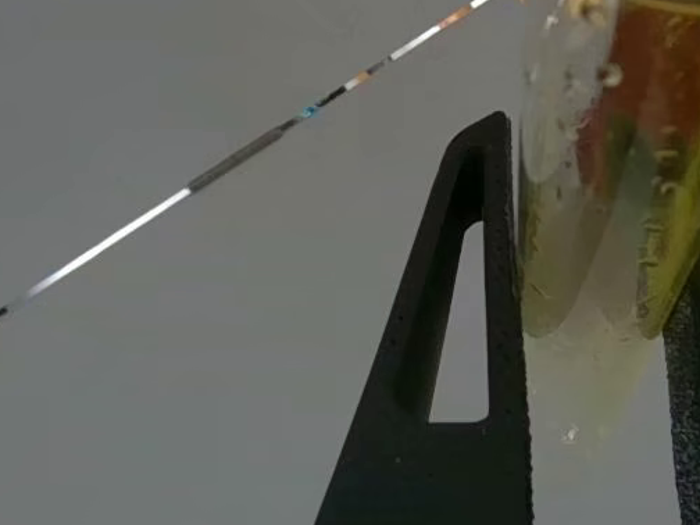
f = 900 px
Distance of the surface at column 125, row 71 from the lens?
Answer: Roughly 0.390 metres
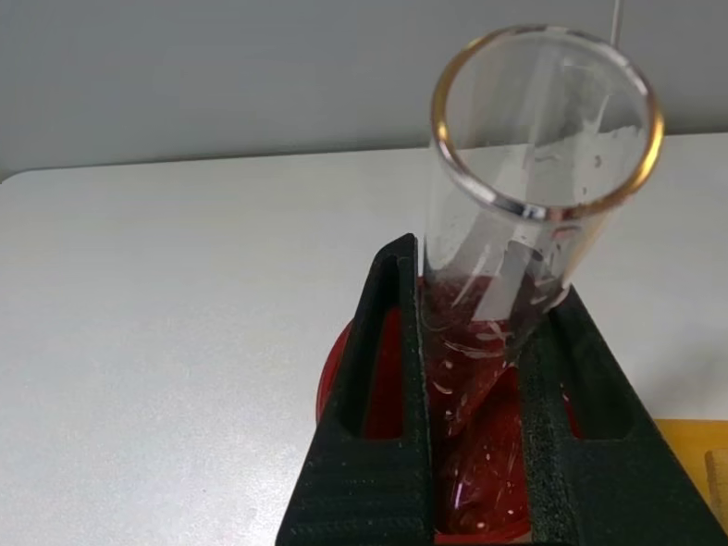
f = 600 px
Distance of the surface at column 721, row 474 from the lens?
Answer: Roughly 0.144 metres
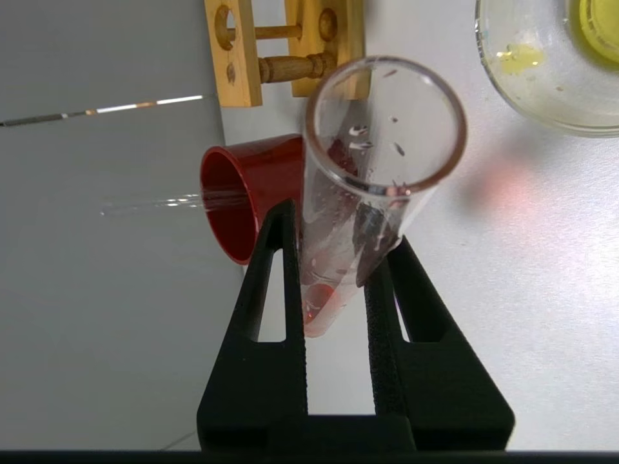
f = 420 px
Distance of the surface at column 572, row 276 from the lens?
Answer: Roughly 0.204 metres
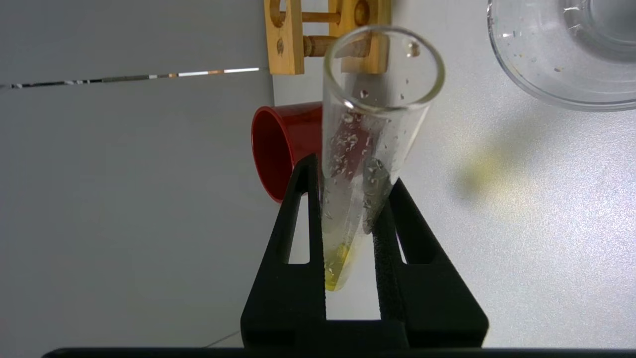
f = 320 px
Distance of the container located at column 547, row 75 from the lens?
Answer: Roughly 0.156 metres
